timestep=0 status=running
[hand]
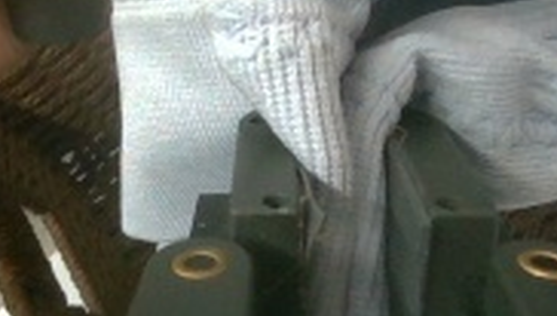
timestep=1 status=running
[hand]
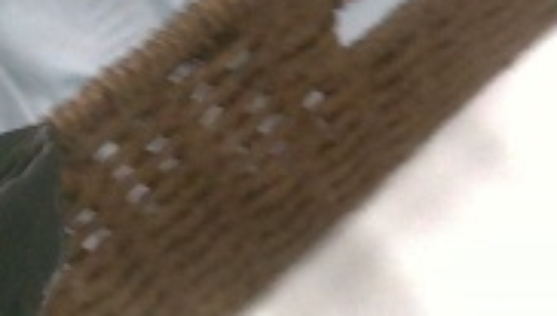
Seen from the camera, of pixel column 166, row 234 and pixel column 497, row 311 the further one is pixel column 497, row 311.
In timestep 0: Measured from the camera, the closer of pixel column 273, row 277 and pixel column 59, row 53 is pixel column 273, row 277.
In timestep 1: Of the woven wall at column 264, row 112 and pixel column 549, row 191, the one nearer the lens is the woven wall at column 264, row 112.
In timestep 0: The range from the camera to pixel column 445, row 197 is 7.6 cm.
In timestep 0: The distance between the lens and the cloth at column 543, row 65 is 9.2 cm.
